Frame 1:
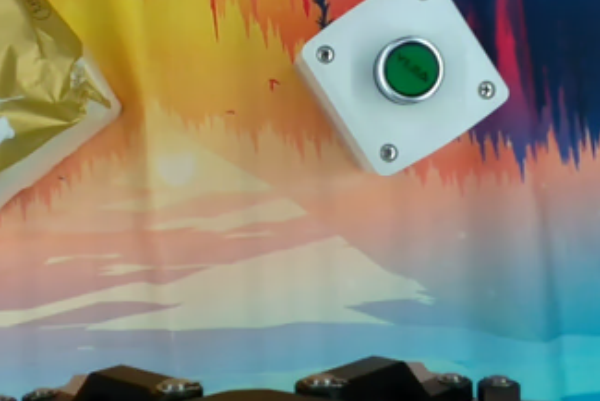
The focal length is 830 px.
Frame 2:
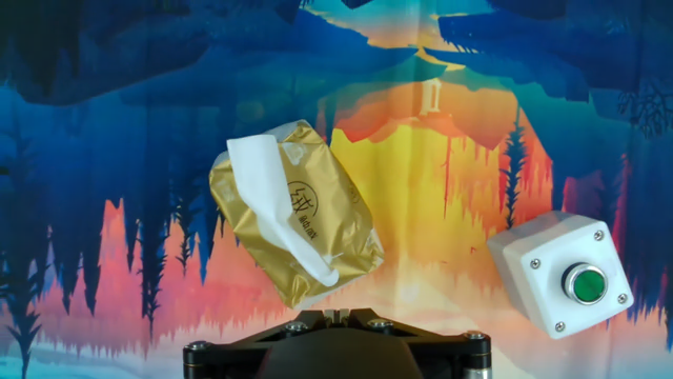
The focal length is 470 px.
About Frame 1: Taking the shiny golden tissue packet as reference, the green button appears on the right side in the photo.
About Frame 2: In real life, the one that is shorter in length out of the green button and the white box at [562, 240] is the green button.
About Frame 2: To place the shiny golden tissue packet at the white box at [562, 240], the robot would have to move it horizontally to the right in the image.
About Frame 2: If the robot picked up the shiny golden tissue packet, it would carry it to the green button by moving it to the right in the frame.
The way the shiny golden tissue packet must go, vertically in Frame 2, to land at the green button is down.
